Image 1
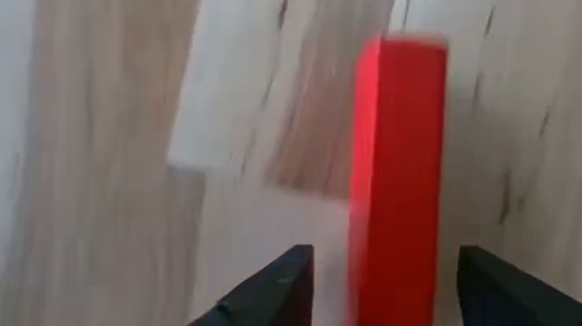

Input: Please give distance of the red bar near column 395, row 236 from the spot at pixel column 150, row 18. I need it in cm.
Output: 7.6 centimeters
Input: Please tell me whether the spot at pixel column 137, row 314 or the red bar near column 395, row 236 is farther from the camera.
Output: the spot at pixel column 137, row 314
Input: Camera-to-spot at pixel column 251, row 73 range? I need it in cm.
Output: 11.6 centimeters
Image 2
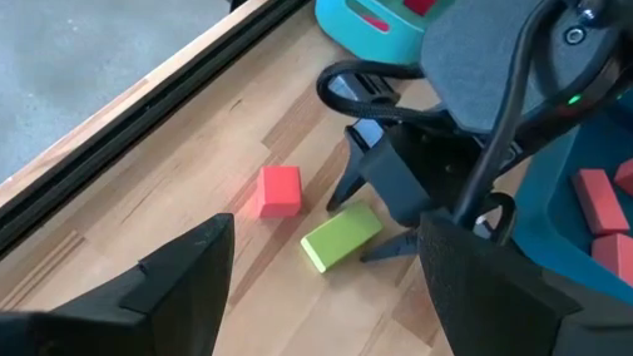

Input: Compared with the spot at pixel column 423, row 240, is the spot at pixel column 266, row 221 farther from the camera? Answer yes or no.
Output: yes
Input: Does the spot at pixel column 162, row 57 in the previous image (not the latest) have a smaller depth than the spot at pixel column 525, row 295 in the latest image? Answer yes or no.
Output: no
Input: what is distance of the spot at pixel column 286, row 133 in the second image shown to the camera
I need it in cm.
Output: 35.2 centimeters
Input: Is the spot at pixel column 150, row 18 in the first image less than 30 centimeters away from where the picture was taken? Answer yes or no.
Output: yes
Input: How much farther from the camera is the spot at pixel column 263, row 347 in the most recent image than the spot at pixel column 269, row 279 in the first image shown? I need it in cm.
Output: 19.2 centimeters
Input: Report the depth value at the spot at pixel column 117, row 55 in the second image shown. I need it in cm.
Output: 130.3 centimeters
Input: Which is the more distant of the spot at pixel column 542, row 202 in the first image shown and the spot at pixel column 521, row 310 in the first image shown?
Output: the spot at pixel column 542, row 202 in the first image shown
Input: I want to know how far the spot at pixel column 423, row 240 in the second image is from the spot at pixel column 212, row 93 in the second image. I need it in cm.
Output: 28.5 centimeters
